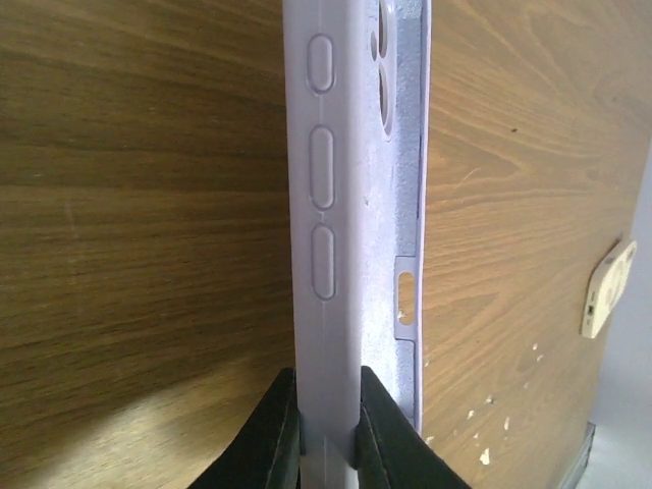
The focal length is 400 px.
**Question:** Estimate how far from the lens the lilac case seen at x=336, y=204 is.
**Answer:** 2.3 inches.

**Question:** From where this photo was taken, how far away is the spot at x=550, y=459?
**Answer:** About 17.5 inches from the camera.

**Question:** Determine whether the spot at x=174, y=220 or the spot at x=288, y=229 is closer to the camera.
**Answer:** The spot at x=174, y=220.

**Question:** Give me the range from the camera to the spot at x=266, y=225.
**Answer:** It's roughly 4.0 inches from the lens.

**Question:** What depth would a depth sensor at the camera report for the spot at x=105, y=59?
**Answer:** Roughly 2.8 inches from the viewpoint.

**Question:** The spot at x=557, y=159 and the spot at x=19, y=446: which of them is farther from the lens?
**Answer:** The spot at x=557, y=159 is further.

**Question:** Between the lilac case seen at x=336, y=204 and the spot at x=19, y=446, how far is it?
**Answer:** Somewhere around 2.9 inches.

